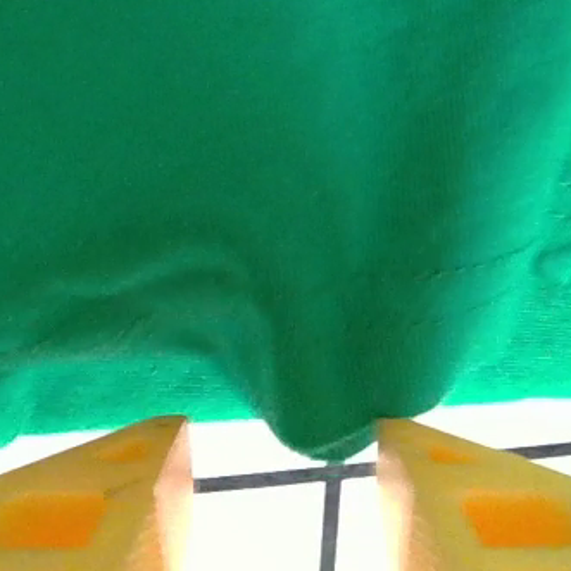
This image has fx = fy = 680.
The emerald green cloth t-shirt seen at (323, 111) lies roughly 4.9 cm from the fingertips.
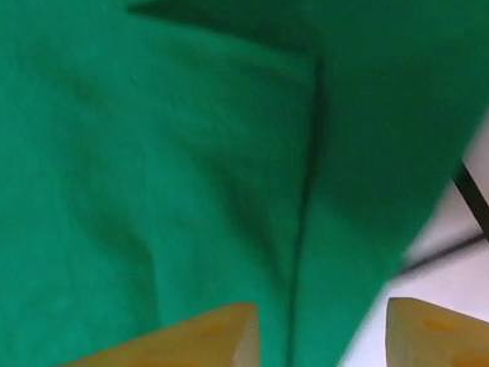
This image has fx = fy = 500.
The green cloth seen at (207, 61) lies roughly 6.9 cm from the fingertips.
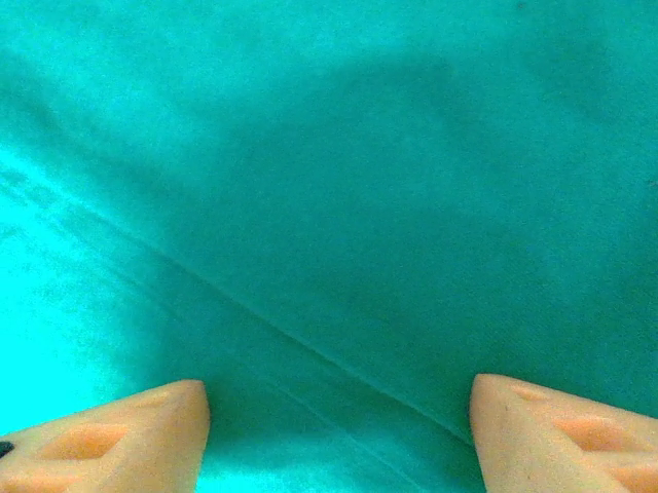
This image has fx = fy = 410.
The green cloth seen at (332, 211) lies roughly 4.3 cm from the fingertips.
